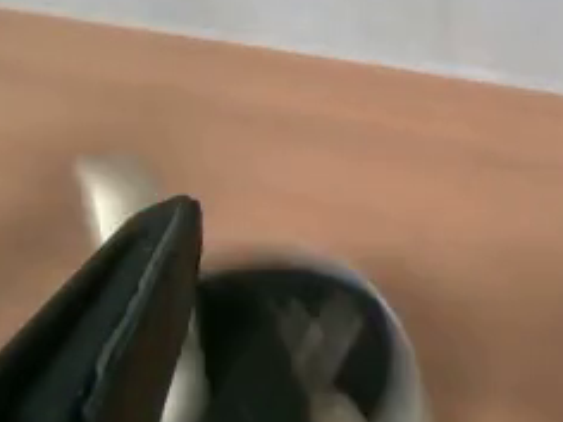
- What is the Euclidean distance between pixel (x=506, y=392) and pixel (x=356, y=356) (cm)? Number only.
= 21.8
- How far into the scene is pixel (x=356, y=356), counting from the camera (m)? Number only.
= 0.312
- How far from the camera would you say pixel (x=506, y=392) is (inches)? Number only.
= 19.2
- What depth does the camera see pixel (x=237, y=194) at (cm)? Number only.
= 70.2
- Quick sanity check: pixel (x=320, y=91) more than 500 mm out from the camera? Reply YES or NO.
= YES
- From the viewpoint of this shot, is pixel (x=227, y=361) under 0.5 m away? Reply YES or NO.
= YES
